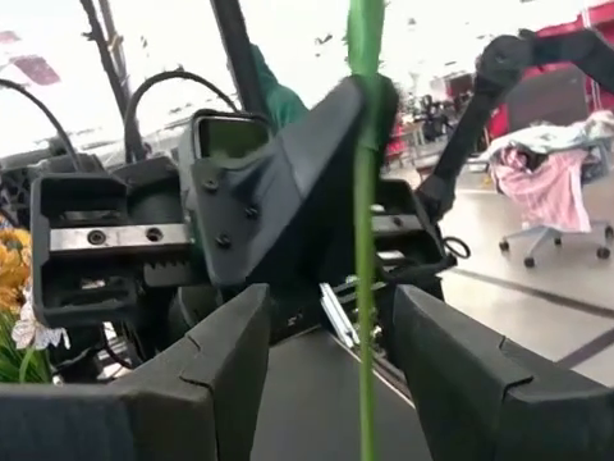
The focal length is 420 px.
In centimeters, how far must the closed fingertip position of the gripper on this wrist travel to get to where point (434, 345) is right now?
3.3

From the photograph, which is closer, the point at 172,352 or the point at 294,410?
the point at 172,352

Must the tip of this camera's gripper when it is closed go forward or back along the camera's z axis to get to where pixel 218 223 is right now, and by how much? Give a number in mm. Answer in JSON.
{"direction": "forward", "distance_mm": 47}

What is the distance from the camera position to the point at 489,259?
3.03 metres

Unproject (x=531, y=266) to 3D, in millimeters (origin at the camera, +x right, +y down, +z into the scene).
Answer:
(1453, 237, 2699)

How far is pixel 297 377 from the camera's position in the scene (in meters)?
0.56

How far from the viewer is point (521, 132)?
282.1 centimetres

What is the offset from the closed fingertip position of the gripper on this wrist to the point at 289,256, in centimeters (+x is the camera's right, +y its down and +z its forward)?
(-1.5, -1.0, 4.7)

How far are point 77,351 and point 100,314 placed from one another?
1.734 ft

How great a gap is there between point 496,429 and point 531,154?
297.5 cm

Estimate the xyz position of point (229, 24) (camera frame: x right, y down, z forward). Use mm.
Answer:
(-115, -305, 614)

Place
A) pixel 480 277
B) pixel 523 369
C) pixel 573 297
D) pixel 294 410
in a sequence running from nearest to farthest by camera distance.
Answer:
pixel 523 369
pixel 294 410
pixel 573 297
pixel 480 277

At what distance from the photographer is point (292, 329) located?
0.68 metres

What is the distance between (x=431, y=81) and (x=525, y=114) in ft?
5.06

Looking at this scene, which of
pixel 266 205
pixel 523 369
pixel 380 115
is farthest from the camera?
pixel 266 205

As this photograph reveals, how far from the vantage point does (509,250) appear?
3.08 m

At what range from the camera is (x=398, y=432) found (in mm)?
404

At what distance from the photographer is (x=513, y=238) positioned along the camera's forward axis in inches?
127.47

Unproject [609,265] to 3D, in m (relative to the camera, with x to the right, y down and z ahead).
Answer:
(1.755, 0.205, 2.417)

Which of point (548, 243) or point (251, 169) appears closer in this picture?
point (251, 169)

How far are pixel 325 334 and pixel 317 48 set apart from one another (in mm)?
3428

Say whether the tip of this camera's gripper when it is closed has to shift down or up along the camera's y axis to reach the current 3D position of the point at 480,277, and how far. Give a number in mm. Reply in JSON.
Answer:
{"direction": "down", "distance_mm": 293}

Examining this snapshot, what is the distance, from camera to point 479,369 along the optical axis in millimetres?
65

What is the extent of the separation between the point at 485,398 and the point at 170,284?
0.13 m

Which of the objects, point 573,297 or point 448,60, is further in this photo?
point 448,60

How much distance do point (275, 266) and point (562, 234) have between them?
3354 millimetres

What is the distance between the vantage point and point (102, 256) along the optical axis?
0.16 metres
